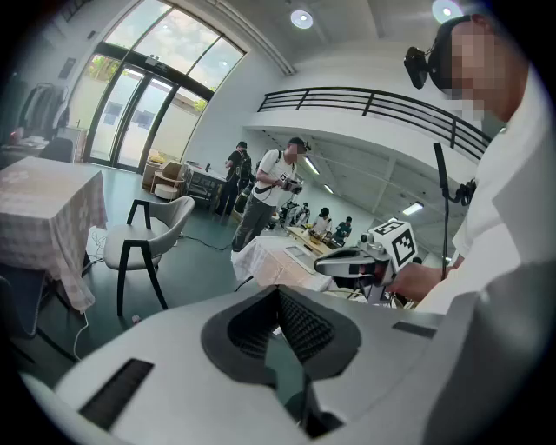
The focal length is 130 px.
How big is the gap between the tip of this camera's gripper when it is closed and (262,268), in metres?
0.913

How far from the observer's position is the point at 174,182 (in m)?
2.336

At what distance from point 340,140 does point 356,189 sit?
2.747m

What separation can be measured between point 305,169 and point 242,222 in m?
4.155

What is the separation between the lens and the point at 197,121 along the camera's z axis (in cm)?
270.9

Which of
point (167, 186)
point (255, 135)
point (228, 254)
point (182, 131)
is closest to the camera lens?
point (228, 254)

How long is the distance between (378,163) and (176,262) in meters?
3.809

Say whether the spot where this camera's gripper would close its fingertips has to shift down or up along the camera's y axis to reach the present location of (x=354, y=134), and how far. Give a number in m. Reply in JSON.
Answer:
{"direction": "up", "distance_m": 1.444}

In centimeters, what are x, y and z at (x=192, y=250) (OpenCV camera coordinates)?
(-103.1, 34.7, 141.5)

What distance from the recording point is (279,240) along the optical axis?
1.230m

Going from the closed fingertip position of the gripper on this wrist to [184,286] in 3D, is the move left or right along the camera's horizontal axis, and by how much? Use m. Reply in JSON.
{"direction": "left", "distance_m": 0.836}

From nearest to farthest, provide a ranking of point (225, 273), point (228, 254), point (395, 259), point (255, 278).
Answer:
point (395, 259) < point (255, 278) < point (225, 273) < point (228, 254)

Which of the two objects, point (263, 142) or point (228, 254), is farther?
point (263, 142)

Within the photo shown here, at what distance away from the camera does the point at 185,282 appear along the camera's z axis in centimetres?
99.7

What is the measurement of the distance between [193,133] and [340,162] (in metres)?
3.920

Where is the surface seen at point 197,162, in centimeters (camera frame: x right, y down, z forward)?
(-220.7, -167.1, 312.6)

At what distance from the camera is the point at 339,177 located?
424.4 cm

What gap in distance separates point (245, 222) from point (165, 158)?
332.5 centimetres

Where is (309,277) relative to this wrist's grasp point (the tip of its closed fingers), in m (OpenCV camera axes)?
(0.221, 0.340, 0.764)

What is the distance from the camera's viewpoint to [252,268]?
1.024m

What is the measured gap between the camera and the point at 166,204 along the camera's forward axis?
2.548ft

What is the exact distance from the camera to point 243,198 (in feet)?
5.400

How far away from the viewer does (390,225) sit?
20.4 cm

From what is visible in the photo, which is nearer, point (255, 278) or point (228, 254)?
point (255, 278)

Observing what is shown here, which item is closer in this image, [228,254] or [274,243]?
[274,243]

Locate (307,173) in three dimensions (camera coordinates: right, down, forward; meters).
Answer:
(1.170, -1.927, 4.916)

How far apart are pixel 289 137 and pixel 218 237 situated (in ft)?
11.103
